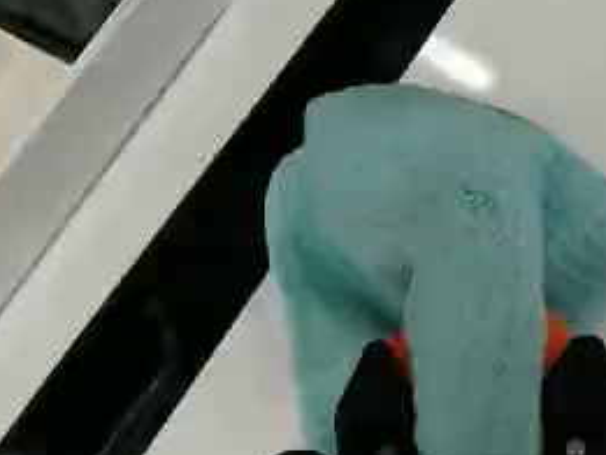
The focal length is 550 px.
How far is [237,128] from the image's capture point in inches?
12.28

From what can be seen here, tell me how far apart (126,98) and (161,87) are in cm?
2.1

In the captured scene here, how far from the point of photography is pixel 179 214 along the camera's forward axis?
0.310 meters

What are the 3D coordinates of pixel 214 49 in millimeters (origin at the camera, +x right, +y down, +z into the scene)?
(-44, -96, 327)

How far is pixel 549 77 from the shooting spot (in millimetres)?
213

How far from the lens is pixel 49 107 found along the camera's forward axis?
28.1 cm

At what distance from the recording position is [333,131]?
0.173 meters

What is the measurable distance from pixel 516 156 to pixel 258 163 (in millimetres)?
186

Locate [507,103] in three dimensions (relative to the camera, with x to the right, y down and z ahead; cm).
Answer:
(8.2, -5.2, 21.5)

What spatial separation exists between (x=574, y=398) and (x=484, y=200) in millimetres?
53

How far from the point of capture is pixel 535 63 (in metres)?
0.216

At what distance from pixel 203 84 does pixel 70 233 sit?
99 millimetres

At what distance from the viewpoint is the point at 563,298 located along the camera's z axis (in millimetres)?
169

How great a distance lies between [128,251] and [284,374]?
0.426 ft

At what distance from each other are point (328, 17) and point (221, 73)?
0.211 feet

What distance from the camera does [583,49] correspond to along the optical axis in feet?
0.691

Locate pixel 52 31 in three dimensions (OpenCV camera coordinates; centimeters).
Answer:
(-11.0, -9.1, 30.3)

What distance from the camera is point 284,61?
313 millimetres
